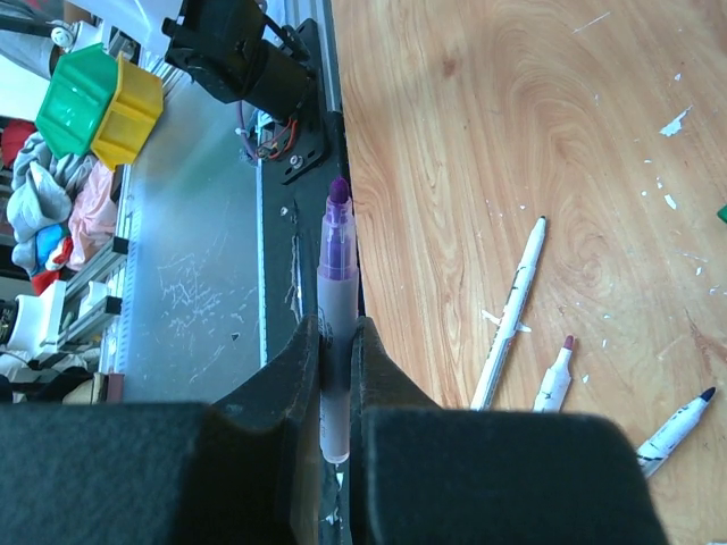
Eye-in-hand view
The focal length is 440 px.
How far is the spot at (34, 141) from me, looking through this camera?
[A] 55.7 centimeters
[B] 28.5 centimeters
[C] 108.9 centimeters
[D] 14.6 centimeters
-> C
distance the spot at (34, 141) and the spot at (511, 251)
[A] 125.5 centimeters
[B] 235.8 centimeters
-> A
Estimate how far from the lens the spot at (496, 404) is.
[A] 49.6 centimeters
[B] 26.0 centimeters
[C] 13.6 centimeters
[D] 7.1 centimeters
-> B
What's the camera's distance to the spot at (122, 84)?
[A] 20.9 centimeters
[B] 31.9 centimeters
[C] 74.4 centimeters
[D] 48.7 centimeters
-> C
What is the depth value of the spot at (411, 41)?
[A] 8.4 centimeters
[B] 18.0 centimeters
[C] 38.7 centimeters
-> C
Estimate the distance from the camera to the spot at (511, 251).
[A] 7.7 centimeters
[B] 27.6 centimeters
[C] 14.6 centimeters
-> B
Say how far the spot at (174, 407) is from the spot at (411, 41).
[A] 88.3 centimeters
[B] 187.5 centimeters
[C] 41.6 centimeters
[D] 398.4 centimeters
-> C
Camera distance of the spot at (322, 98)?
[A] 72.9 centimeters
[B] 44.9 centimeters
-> B
